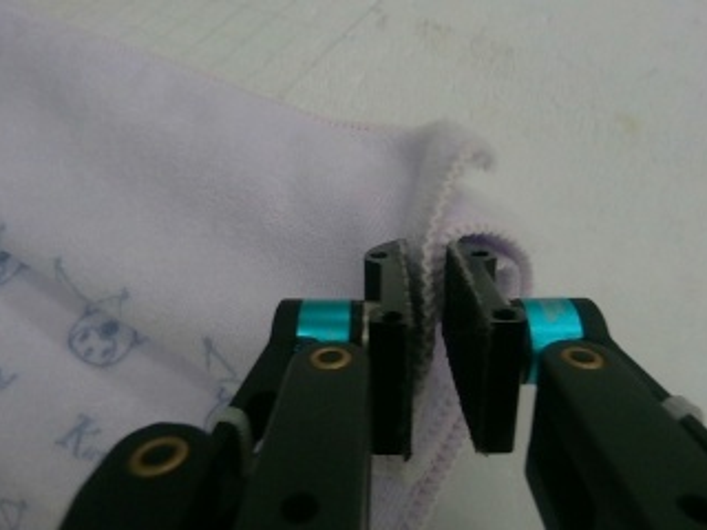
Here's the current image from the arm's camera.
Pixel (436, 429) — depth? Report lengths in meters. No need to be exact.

Around 0.10 m.

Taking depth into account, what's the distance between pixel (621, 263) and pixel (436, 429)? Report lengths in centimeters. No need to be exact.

I get 8 cm.

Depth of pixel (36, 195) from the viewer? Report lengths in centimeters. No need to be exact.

Its depth is about 16 cm.

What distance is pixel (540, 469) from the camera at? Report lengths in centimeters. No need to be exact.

The depth is 7 cm.

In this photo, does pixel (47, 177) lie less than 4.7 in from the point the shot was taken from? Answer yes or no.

No.

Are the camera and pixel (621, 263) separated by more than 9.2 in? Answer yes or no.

No.

